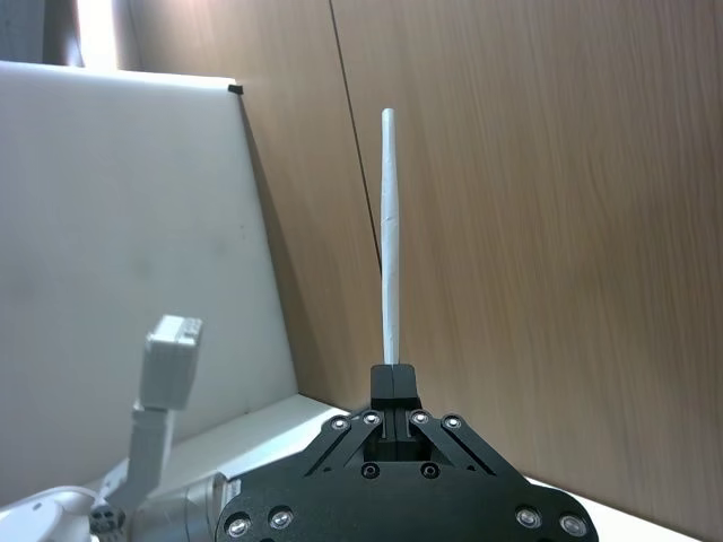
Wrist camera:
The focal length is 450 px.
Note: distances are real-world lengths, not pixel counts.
A straight line from the spot at pixel (292, 182) to the spot at pixel (582, 363) would be 23.2 in long.
The spot at pixel (351, 142) lies at roughly 26.6 in from the camera.
The spot at pixel (515, 324) is at a depth of 20.2 in.
The spot at pixel (582, 363) has a depth from the camera of 18.0 in.
The camera is separated from the spot at pixel (473, 251) by 21.1 in.
The camera is separated from the spot at pixel (636, 206) by 15.1 in.
